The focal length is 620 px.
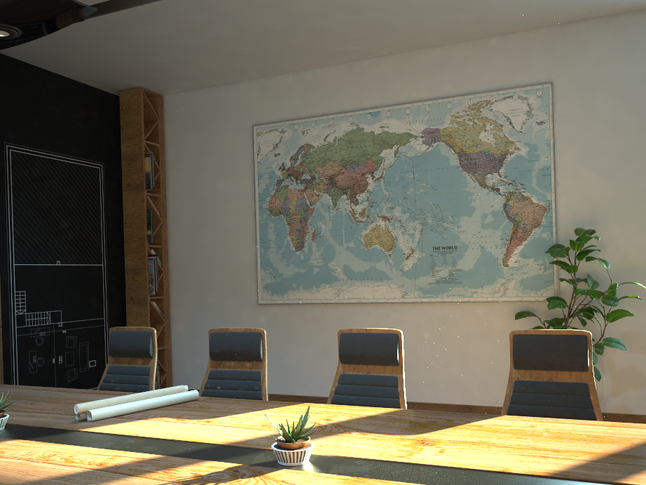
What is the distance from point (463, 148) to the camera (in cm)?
625

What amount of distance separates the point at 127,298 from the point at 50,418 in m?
4.57

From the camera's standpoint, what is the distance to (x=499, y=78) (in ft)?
20.2

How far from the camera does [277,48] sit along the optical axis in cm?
630

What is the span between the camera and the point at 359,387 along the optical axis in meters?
3.49

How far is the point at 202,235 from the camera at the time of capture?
747 centimetres

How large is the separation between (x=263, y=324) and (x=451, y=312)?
85.3 inches

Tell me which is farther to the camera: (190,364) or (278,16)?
(190,364)

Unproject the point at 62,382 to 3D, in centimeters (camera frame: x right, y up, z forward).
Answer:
(-281, -151, 659)

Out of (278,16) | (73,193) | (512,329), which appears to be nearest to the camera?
(278,16)

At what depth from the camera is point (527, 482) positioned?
183 centimetres

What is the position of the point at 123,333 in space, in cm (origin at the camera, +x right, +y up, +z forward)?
(-137, -62, 421)

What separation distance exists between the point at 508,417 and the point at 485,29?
173 inches

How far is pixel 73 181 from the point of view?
22.8ft

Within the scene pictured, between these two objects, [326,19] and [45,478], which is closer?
[45,478]

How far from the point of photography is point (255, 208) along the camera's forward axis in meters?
7.16

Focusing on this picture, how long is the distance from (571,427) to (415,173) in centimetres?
424

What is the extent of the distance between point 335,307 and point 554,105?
2.96 m

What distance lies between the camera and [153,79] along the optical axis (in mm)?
7132

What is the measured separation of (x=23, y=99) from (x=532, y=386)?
224 inches

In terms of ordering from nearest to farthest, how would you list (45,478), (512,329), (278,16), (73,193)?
(45,478), (278,16), (512,329), (73,193)

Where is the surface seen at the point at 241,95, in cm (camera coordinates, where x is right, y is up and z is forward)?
(-95, 170, 732)

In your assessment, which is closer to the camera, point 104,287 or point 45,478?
point 45,478
